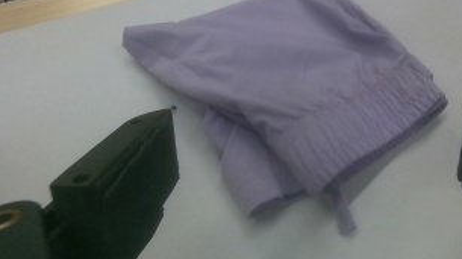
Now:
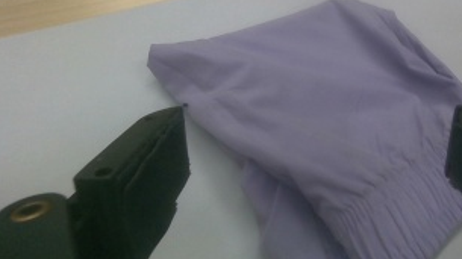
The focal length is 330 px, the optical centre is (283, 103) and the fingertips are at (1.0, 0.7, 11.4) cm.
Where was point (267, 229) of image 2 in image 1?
[224, 158]
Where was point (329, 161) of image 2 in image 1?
[272, 97]
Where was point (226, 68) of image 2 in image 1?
[189, 39]
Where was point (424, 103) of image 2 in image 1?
[365, 58]
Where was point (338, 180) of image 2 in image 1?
[278, 109]
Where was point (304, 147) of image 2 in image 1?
[252, 89]
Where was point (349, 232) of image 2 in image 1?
[287, 146]
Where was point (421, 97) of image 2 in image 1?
[363, 53]
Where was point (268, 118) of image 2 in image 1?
[224, 72]
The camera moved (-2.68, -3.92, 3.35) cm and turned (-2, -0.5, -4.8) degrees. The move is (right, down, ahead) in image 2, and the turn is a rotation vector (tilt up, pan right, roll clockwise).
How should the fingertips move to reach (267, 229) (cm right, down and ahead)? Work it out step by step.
Match in image 1: (224, 158)
Lens distortion: small
Without the rotation = (224, 158) rotated by (2, 0.5, 4.8) degrees = (223, 141)
Parallax in y = 141 - 229 = -88 px
Pixels from centre = 141 - 103 = 38 px
Depth = (focal length · move down - pixels from centre · move ahead) / parallax = (330 · (-3.92) - 38 · 3.35) / (-88) = (-1293.6 - 127.3) / (-88) = -1420.9 / (-88) = 16.1 cm
Right of the camera = (x - centre x) · depth / focal length = (267 - 283) · 16.1 / 330 = -0.8 cm
Down from the camera = (y - centre y) · depth / focal length = (229 - 103) · 16.1 / 330 = 6.1 cm
From the fingertips = (right, down, depth) - fingertips = (-0.8, 6.1, 16.1) - (1.0, 0.7, 11.4) = (-1.8, 5.4, 4.7) cm
Is that point where the fingertips would close? no
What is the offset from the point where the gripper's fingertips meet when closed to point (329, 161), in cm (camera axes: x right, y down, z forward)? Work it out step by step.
Match in image 1: (272, 97)
Lens distortion: small
Without the rotation = (272, 97) rotated by (2, 0.5, 4.8) degrees = (276, 85)
Parallax in y = 85 - 161 = -76 px
Pixels from centre = 85 - 103 = -18 px
Depth = (focal length · move down - pixels from centre · move ahead) / parallax = (330 · (-3.92) - (-18) · 3.35) / (-76) = (-1293.6 - (-60.3)) / (-76) = -1233.3 / (-76) = 16.2 cm
Right of the camera = (x - centre x) · depth / focal length = (329 - 283) · 16.2 / 330 = 2.3 cm
Down from the camera = (y - centre y) · depth / focal length = (161 - 103) · 16.2 / 330 = 2.8 cm
From the fingertips = (right, down, depth) - fingertips = (2.3, 2.8, 16.2) - (1.0, 0.7, 11.4) = (1.3, 2.1, 4.8) cm
Is that point where the fingertips would close? no
